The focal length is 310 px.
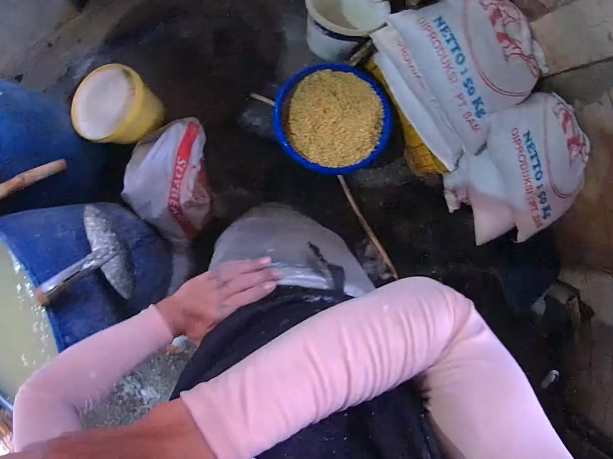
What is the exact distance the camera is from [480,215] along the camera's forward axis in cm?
114.7

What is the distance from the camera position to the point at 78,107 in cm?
86.2

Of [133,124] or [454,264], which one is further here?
[454,264]

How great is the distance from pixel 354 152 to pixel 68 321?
1096 mm

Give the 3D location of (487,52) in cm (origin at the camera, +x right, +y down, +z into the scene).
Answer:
(53.9, -54.9, 71.0)

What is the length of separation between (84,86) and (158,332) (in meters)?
1.032

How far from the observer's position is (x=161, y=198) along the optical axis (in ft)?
3.482

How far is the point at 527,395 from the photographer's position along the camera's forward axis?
170 mm

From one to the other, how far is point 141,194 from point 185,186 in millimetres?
177

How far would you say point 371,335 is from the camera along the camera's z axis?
19.8 centimetres

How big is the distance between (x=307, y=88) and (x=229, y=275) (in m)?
1.007

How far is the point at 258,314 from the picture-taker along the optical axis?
1.119 feet

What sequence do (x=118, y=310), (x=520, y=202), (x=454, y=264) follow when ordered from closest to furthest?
(x=118, y=310) → (x=520, y=202) → (x=454, y=264)

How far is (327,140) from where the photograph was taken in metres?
1.187

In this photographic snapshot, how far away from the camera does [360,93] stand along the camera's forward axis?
1.175 meters

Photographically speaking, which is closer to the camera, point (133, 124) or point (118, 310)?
point (118, 310)

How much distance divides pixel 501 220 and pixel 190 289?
1.161 meters

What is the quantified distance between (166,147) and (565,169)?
1.449 metres

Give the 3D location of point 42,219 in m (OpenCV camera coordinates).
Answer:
(-0.729, -0.052, 0.633)

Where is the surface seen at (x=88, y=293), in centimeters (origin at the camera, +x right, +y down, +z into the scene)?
(-52.6, 14.0, 60.8)

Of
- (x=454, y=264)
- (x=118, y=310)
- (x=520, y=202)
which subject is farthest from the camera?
(x=454, y=264)

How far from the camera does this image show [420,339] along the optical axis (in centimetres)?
20.2
